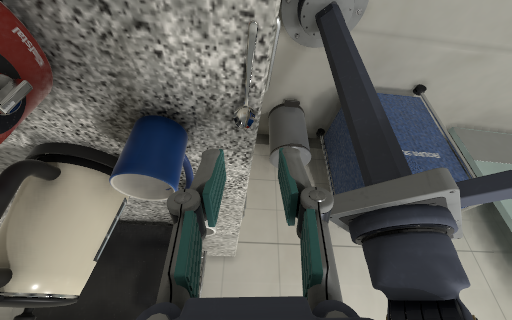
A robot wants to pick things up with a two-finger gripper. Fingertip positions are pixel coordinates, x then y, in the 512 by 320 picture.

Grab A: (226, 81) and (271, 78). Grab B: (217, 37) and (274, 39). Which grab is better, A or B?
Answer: A

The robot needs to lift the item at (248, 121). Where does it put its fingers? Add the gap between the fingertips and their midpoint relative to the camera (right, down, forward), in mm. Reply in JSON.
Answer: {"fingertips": [[235, 92], [258, 93]], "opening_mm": 28, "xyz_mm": [-11, -81, 267]}

